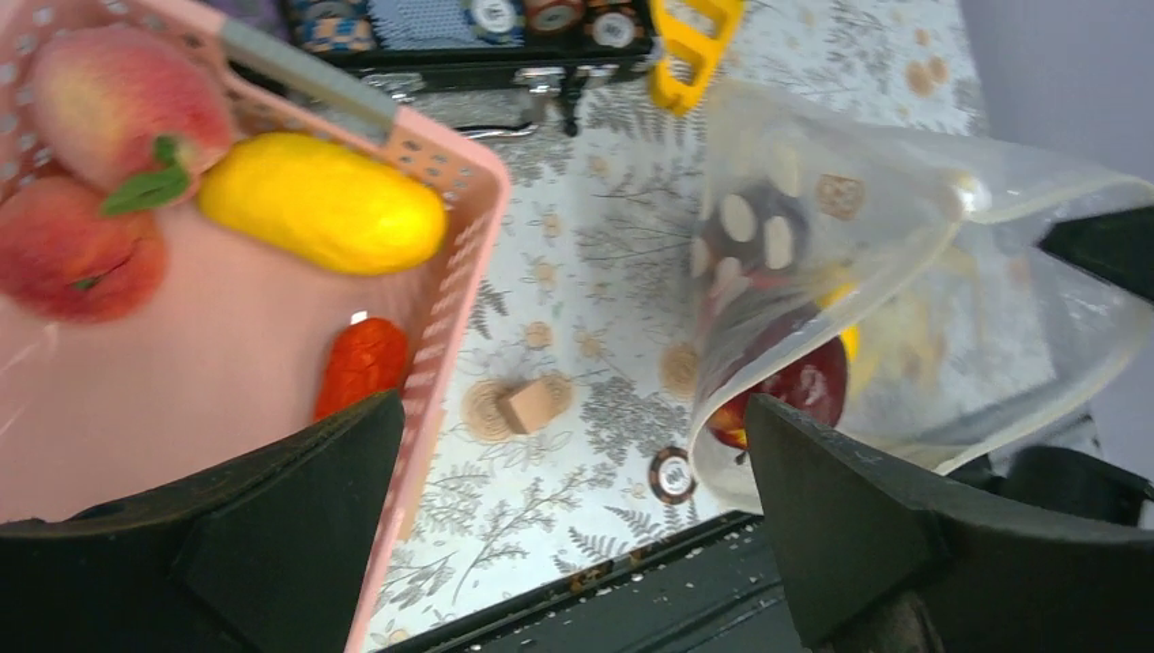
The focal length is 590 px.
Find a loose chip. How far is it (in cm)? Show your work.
Pixel: (672, 475)
Endpoints: (662, 449), (678, 504)
Size in pixels = √((678 − 662)² + (504 − 449)²) = 57 px
Real size ≈ 4.0 cm
Depth = focal length × real size / size in pixels = 590 × 4.0 / 57 = 41.4 cm
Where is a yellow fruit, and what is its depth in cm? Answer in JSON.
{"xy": [320, 204], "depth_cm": 28.7}
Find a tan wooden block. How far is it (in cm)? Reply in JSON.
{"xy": [532, 403], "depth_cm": 35.2}
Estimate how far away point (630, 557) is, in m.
0.393
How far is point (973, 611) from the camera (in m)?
0.064
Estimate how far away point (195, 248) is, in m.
0.307
